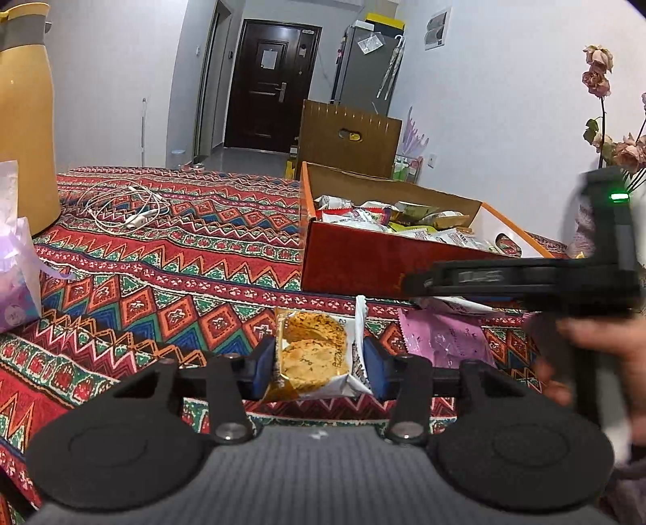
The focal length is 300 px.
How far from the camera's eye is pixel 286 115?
13.656 feet

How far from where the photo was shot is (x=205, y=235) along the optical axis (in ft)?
1.084

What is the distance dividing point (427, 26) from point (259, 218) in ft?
8.164

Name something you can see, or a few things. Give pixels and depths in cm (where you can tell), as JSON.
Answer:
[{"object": "red cardboard snack box", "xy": [363, 263], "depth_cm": 26.3}, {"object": "cookie packet", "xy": [315, 358], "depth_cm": 13.6}, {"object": "yellow thermos", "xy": [24, 121]}, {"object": "pink packet", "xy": [440, 337], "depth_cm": 24.9}, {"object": "purple-white tissue pack", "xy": [16, 275]}]

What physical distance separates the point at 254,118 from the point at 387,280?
4601 millimetres

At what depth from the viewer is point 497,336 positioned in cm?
26.8

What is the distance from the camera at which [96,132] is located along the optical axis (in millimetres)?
2015

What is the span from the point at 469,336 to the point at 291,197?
0.351 m

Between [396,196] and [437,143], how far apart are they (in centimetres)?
155.1

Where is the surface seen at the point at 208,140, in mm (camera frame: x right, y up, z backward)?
(-1494, 1706, -3564)

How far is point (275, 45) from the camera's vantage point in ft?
11.587

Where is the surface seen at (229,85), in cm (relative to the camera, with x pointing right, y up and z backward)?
(-136.7, 274.0, -376.8)

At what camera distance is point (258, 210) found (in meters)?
0.422

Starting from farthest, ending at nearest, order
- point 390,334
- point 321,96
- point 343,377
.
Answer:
1. point 321,96
2. point 390,334
3. point 343,377

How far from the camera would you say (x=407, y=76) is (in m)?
2.208

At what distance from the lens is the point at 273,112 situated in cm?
410.7

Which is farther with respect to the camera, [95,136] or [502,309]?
[95,136]

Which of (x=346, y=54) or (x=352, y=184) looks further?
(x=346, y=54)
